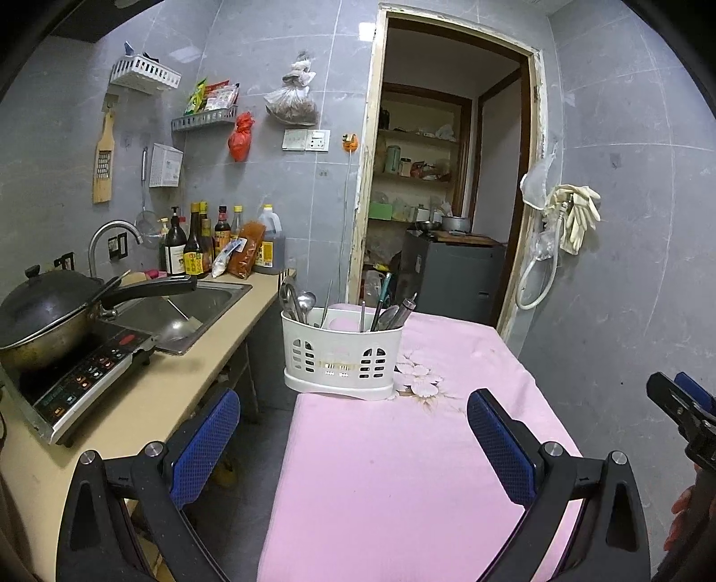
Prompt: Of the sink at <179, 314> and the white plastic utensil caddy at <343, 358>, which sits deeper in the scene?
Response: The sink.

